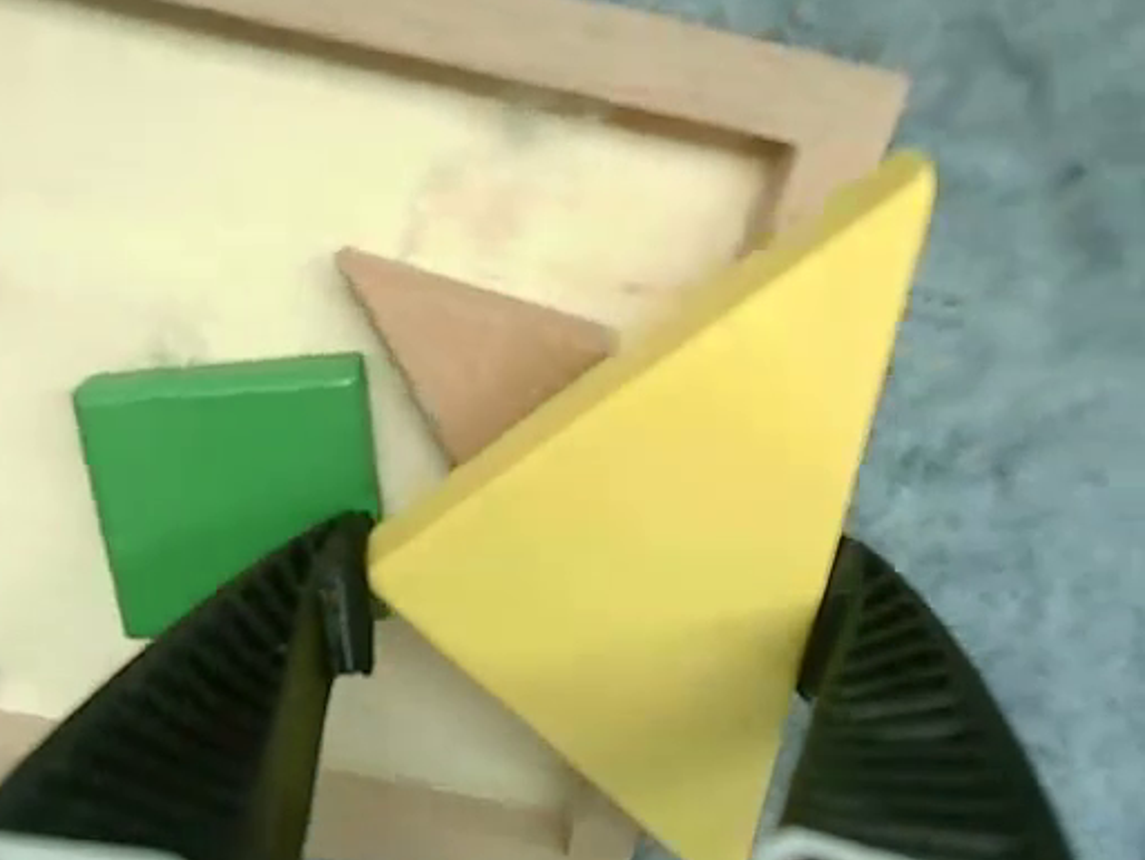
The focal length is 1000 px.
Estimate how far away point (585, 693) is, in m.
0.113
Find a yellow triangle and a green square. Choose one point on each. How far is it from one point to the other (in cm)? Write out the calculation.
Yellow triangle: pixel (617, 568), depth ≈ 10.6 cm
Green square: pixel (215, 459), depth ≈ 12.4 cm
Gap across the image ≈ 4.8 cm
Depth gap = 12.4 - 10.6 = 1.8 cm
Distance = √(gap across the image² + depth gap²) = √(4.8² + 1.8²) = 5.1 cm
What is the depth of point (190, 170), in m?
0.121
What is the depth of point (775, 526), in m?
0.103
